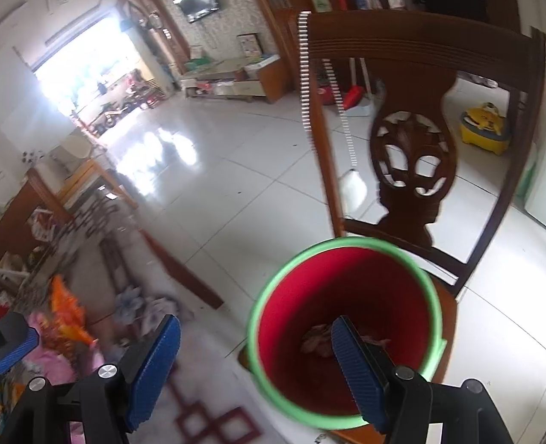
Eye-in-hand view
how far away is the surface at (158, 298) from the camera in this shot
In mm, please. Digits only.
316
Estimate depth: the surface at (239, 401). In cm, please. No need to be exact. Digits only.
21
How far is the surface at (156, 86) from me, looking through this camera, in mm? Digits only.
4203
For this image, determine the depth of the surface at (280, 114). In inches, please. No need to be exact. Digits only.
85
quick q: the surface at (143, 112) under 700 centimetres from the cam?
yes
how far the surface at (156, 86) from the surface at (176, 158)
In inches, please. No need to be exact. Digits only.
119
